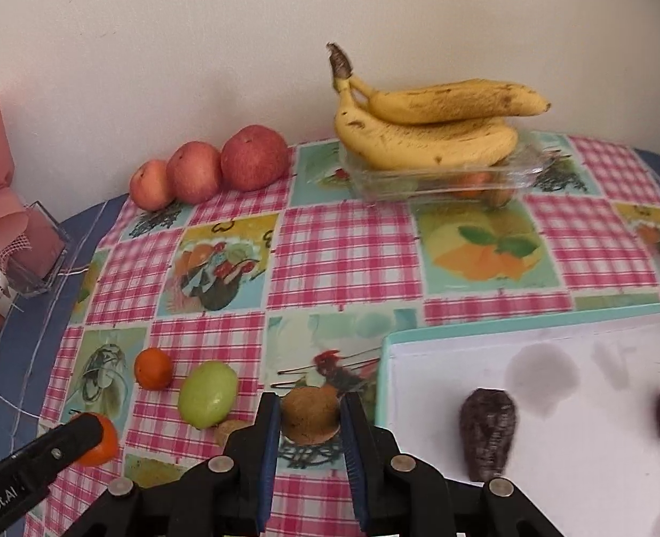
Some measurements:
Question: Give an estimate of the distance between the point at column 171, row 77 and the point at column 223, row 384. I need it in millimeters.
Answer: About 379 mm apart.

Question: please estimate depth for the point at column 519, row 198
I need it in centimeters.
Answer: Maybe 28.4 cm.

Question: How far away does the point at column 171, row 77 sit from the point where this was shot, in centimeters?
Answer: It's roughly 33.6 cm from the lens.

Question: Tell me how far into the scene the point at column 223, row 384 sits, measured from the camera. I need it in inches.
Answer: That's 7.9 in.

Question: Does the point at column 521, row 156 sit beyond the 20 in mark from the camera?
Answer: no

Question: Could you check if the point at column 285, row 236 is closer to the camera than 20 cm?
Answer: no

